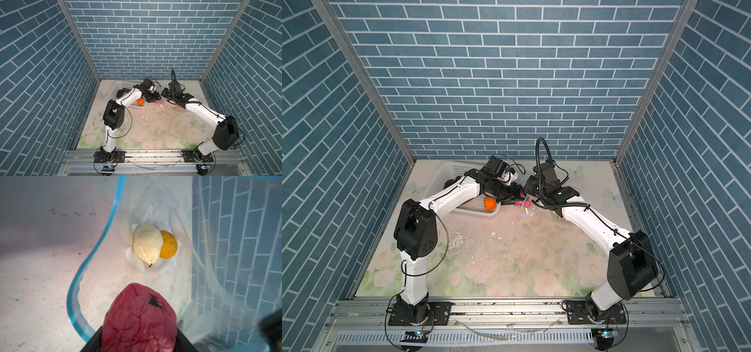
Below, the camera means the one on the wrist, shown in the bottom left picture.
<question>I need to know whether the wrinkled pink-red toy fruit seen at (139, 313) is less than 67 millimetres from the hand's fingertips.</question>
<answer>yes</answer>
